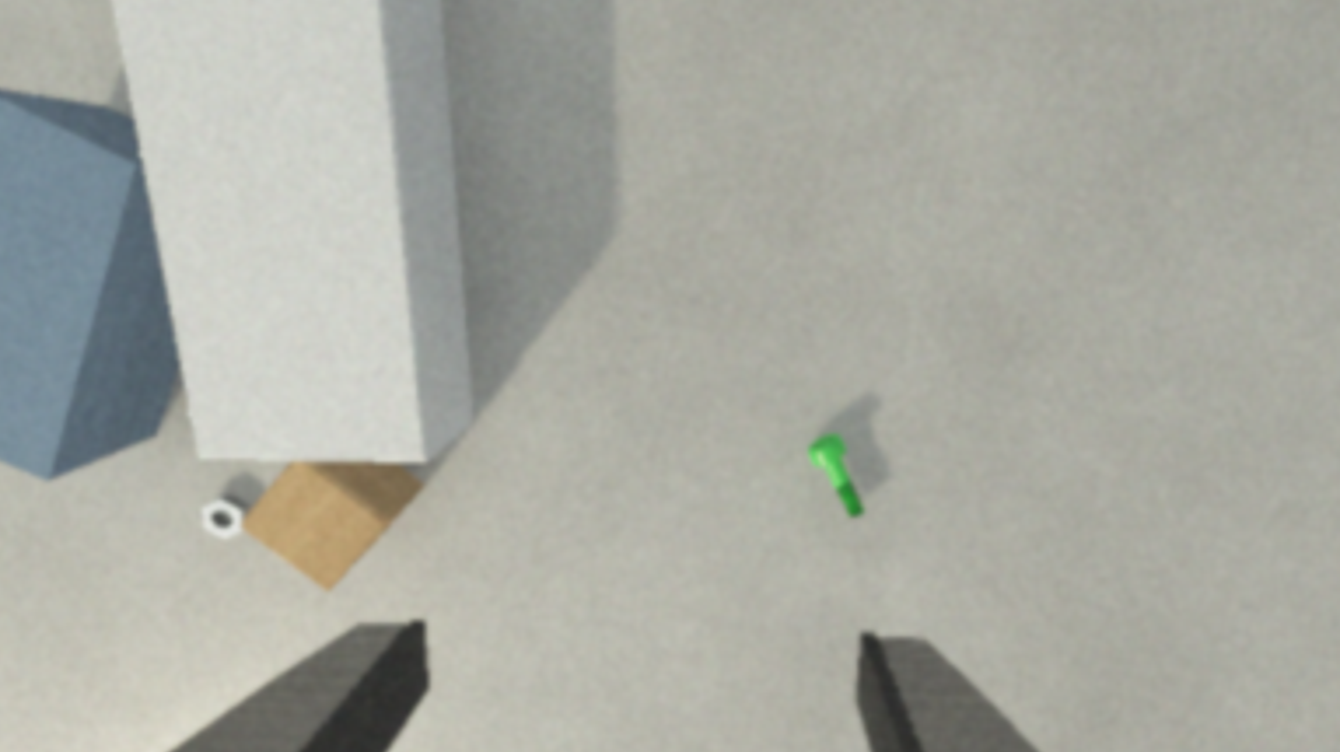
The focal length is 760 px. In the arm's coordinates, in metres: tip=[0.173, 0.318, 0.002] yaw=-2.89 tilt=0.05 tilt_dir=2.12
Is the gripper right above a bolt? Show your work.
Bolt: pixel (837, 470)
Where the gripper would land: (674, 448)
Offset right in the picture ≈ 0.043 m
Offset up in the picture ≈ -0.003 m
Picture right, in the arm's axes = (cos(yaw), sin(yaw)) = (cos(-2.89), sin(-2.89)) = (-0.969, -0.249)
Picture up, in the arm's axes = (-sin(yaw), cos(yaw)) = (0.249, -0.969)
Move = offset right × picture right + offset up × picture up = 0.043 × (-0.969, -0.249) + (-0.003) × (0.249, -0.969) = (-0.042, -0.008) m
Target = tip + move = (0.173, 0.318) + (-0.042, -0.008) = (0.131, 0.310) m
Length of the move = √((-0.042)² + (-0.008)²) = 0.043 m
Lined up (within 0.02 m)? 0.043 ≥ 0.02, so no
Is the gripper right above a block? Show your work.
Block: pixel (330, 512)
Where the gripper would land: (674, 448)
Offset right in the picture ≈ -0.081 m
Offset up in the picture ≈ -0.009 m
Picture right, in the arm's axes = (cos(yaw), sin(yaw)) = (cos(-2.89), sin(-2.89)) = (-0.969, -0.249)
Picture up, in the arm's axes = (-sin(yaw), cos(yaw)) = (0.249, -0.969)
Move = offset right × picture right + offset up × picture up = -0.081 × (-0.969, -0.249) + (-0.009) × (0.249, -0.969) = (0.076, 0.029) m
Target = tip + move = (0.173, 0.318) + (0.076, 0.029) = (0.249, 0.347) m
Length of the move = √(0.076² + 0.029²) = 0.081 m
Lined up (within 0.02 m)? 0.081 ≥ 0.02, so no
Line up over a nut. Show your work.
Nut: pixel (218, 519)
Where the gripper would land: (674, 448)
Offset right in the picture ≈ -0.125 m
Offset up in the picture ≈ -0.023 m
Picture right, in the arm's axes = (cos(yaw), sin(yaw)) = (cos(-2.89), sin(-2.89)) = (-0.969, -0.249)
Picture up, in the arm's axes = (-sin(yaw), cos(yaw)) = (0.249, -0.969)
Move = offset right × picture right + offset up × picture up = -0.125 × (-0.969, -0.249) + (-0.023) × (0.249, -0.969) = (0.115, 0.053) m
Target = tip + move = (0.173, 0.318) + (0.115, 0.053) = (0.288, 0.371) m
Length of the move = √(0.115² + 0.053²) = 0.127 m
Already lined up (within 0.02 m)? 0.127 ≥ 0.02, so no
